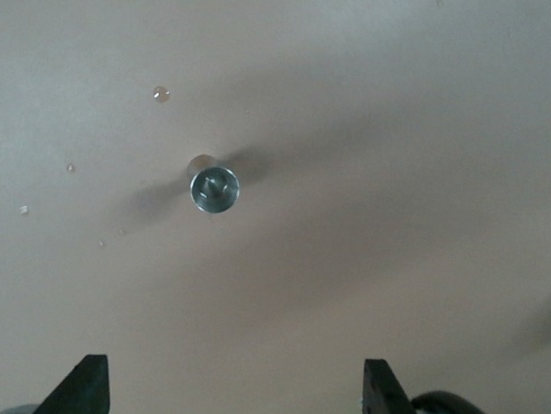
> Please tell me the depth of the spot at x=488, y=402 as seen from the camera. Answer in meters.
0.744 m, roughly.
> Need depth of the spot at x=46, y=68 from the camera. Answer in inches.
18.3 in, roughly.
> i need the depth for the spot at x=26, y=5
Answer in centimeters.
The depth is 44.7 cm.
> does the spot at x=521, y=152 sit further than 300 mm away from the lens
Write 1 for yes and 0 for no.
1
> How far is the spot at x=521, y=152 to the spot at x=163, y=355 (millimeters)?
They're about 588 mm apart.
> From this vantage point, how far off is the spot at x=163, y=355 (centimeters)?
57.6 cm.
